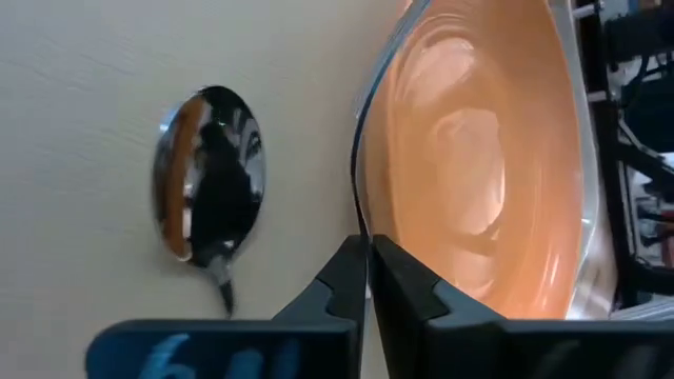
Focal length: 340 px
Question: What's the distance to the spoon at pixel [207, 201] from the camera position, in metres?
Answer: Approximately 0.106 metres.

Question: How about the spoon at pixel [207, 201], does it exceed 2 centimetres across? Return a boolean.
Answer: true

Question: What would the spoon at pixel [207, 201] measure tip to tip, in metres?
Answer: Approximately 0.058 metres.

